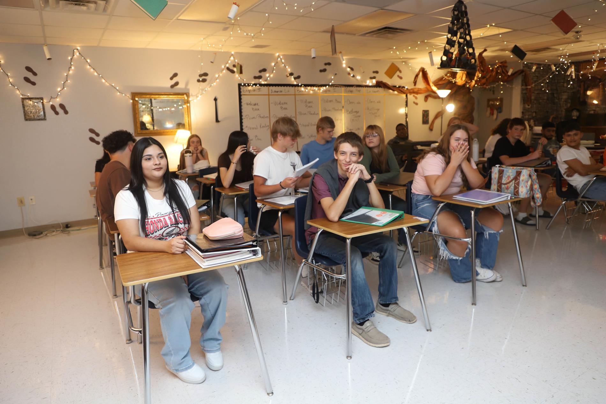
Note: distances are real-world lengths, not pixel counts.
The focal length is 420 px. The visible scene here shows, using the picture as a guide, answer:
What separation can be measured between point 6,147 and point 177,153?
207 cm

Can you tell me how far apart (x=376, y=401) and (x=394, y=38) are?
5357 millimetres

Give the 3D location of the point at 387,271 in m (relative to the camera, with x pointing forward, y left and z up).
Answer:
(2.57, -0.51, -0.42)

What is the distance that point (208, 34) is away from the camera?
5.23 m

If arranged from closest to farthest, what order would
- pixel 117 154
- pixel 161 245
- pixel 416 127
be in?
pixel 161 245
pixel 117 154
pixel 416 127

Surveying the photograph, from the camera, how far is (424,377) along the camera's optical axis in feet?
6.70

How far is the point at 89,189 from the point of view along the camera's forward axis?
19.0 ft

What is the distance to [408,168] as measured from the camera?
22.4 feet

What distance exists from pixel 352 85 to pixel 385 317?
5877mm

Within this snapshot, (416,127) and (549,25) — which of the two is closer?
(549,25)

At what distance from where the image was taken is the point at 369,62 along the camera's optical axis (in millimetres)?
7973

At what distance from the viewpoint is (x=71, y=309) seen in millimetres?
2992

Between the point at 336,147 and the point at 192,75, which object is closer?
the point at 336,147

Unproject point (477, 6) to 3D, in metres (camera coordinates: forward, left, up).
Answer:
(4.55, -1.87, 2.09)

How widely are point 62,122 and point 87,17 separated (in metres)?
1.82

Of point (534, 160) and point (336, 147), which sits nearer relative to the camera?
point (336, 147)

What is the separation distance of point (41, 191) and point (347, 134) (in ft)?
15.5

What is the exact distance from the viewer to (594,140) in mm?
8680

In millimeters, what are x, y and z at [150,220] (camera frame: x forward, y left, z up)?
(2086, 752, -93)

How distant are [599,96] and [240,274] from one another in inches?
399

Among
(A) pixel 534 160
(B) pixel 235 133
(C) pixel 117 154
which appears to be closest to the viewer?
(C) pixel 117 154

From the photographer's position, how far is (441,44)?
6645 millimetres

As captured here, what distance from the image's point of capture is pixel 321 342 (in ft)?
7.93
